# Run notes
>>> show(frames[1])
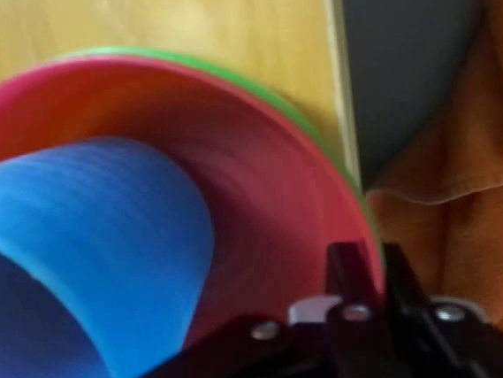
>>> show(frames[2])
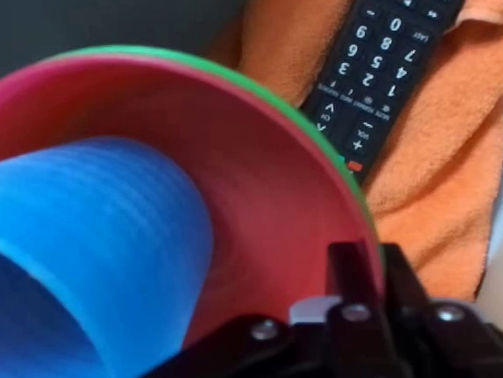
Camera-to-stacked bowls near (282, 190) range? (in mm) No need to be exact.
about 195 mm
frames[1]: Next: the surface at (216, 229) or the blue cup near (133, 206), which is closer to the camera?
the blue cup near (133, 206)
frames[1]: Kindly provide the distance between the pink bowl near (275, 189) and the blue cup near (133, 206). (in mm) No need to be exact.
about 52 mm
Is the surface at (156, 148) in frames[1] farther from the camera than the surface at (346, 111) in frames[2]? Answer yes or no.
no
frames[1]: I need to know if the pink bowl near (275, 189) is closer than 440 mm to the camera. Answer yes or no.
yes
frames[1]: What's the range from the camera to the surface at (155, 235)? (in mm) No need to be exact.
about 170 mm
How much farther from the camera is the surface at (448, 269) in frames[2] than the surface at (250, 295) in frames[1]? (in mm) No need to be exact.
186 mm
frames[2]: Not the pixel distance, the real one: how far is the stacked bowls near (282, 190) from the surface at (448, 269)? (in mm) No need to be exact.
about 242 mm
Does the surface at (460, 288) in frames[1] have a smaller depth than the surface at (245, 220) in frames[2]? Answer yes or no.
no
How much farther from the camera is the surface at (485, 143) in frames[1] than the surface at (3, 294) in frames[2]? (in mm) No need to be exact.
163 mm
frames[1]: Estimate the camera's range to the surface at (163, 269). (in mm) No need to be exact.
about 167 mm
